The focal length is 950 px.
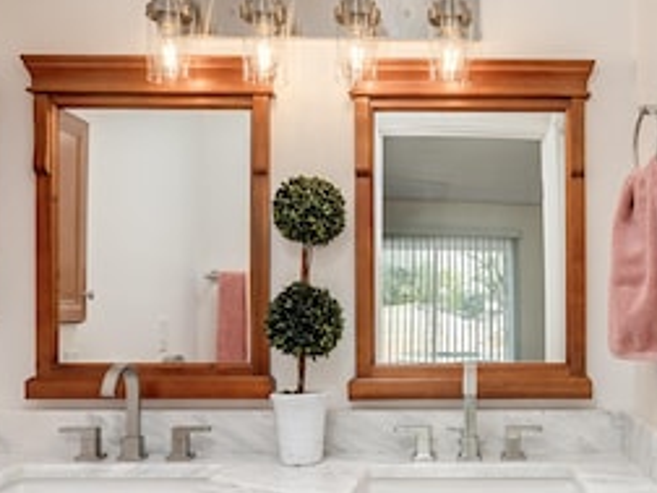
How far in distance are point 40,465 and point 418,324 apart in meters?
0.96

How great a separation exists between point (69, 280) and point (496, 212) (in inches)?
42.9

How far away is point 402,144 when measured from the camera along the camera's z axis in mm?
2427

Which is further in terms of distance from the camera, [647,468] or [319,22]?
[319,22]

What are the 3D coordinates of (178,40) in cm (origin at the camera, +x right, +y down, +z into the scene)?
(-35, -50, 242)

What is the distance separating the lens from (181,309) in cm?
248

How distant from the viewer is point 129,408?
2396mm

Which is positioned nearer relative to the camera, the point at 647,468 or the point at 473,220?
the point at 647,468

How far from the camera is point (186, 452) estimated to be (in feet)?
7.79

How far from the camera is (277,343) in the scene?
2307 millimetres

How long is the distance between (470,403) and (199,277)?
755 millimetres

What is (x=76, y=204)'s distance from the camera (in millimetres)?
2529

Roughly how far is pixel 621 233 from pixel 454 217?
52 centimetres

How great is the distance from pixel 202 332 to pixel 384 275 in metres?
0.48

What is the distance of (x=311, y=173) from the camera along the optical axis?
2.48m

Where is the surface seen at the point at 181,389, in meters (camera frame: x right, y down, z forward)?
(-0.36, 0.36, 2.44)

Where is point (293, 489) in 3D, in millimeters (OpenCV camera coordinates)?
(-71, 516, 2023)

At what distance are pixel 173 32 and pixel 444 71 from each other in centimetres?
66

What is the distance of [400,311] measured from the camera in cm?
241

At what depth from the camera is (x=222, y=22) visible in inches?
97.1
